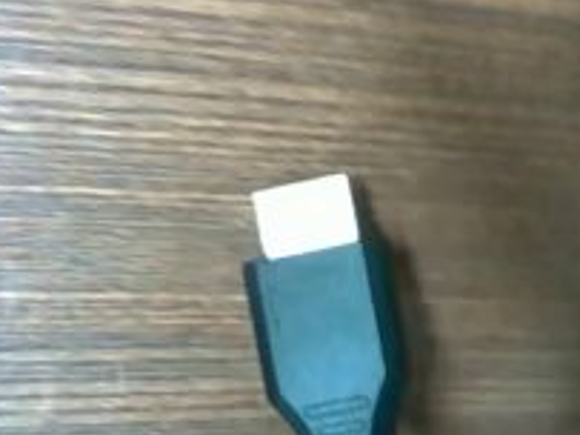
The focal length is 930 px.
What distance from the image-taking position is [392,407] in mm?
128

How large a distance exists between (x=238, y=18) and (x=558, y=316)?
68 millimetres

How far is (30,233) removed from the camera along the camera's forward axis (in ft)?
0.45

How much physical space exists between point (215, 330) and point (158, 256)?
0.01 m

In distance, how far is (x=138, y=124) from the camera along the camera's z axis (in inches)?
5.40

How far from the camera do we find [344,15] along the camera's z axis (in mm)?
138

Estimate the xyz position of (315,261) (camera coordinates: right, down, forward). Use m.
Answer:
(0.004, 0.006, 0.132)

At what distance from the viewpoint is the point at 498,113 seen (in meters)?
0.14

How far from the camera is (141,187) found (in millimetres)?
138

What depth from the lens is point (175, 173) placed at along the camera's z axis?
13.8 centimetres

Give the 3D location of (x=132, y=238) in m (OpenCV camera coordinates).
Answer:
(-0.022, 0.003, 0.139)

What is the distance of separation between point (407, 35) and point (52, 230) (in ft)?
0.19

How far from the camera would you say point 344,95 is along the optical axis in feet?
0.46

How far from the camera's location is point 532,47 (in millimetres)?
142

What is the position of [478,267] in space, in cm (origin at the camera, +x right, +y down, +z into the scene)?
(3.0, 0.8, 14.6)

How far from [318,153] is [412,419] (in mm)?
45
